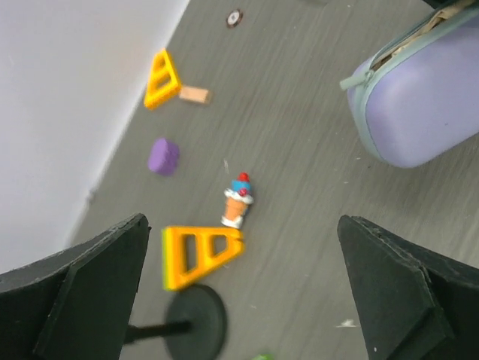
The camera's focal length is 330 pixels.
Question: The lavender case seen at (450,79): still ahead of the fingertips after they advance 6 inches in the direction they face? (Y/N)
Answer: N

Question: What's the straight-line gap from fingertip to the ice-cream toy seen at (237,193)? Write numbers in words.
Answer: twelve inches

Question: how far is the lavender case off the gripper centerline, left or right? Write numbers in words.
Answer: right: four inches

